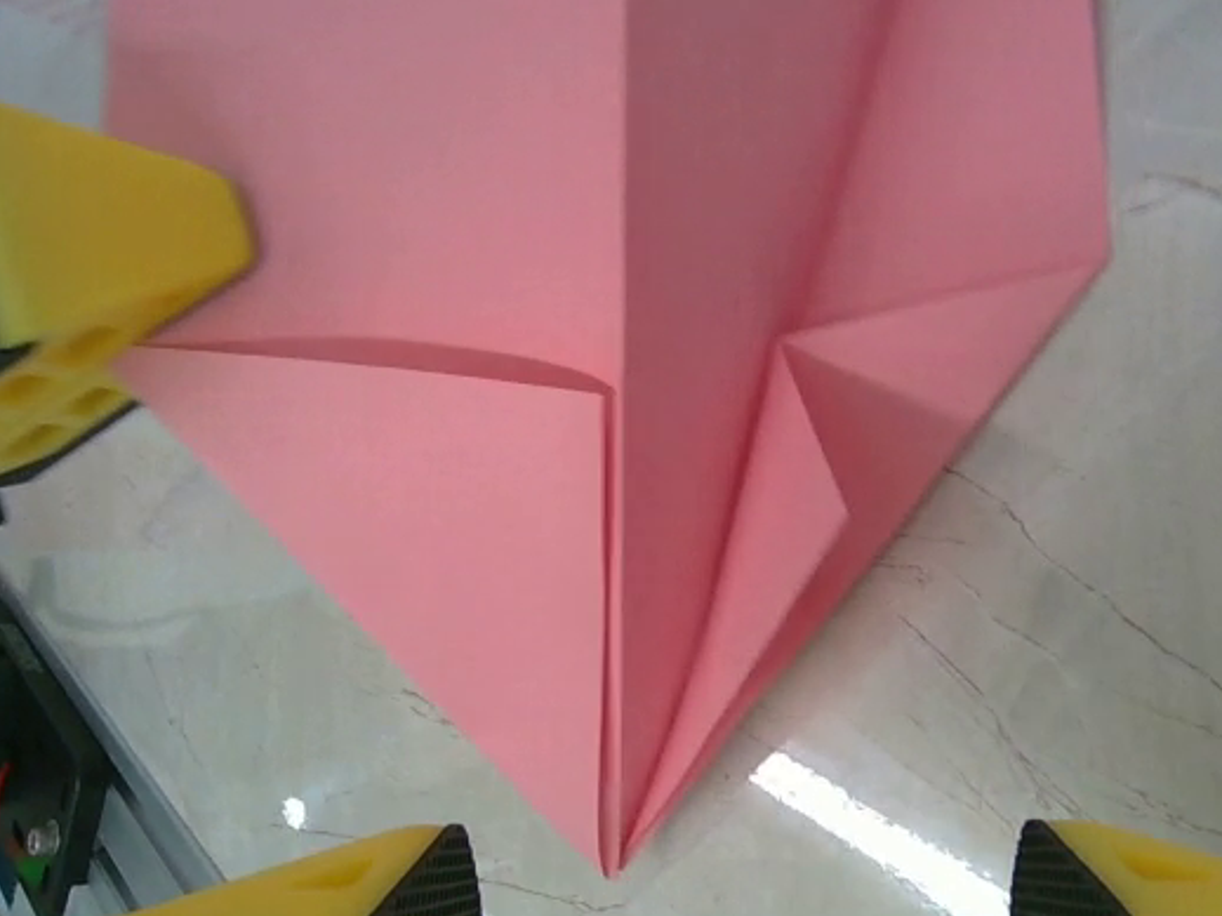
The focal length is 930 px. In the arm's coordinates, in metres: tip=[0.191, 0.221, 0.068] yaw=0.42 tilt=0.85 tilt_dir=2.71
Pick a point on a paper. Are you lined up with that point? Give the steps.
Paper: at (662, 253)
Spot straight below the gripper: (975, 794)
Error right in the image ≈ -0.026 m
Error up in the image ≈ 0.079 m
Image right, in the arm's axes = (cos(yaw), sin(yaw)) = (cos(0.42), sin(0.42)) = (0.913, 0.408)
Image up, in the arm's axes = (-sin(yaw), cos(yaw)) = (-0.408, 0.913)
Move = error right × image right + error up × image up = -0.026 × (0.913, 0.408) + 0.079 × (-0.408, 0.913) = (-0.056, 0.062) m
Goal = tip + move = (0.191, 0.221) + (-0.056, 0.062) = (0.135, 0.283) m
Distance to move = √((-0.056)² + 0.062²) = 0.084 m
Lined up (within 0.02 m)? 0.084 ≥ 0.02, so no
